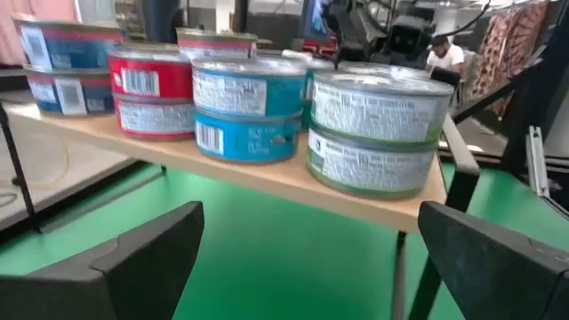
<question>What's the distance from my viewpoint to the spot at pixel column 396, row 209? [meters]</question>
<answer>0.166 m</answer>
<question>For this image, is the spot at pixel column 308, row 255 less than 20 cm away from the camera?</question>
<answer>no</answer>
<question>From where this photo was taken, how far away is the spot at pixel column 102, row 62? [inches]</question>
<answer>10.6 in</answer>
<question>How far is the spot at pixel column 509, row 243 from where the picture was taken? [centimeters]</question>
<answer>7.0 cm</answer>
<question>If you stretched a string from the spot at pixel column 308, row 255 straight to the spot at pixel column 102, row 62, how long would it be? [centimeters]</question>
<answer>29.0 cm</answer>
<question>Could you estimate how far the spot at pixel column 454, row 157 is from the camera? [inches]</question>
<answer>5.8 in</answer>
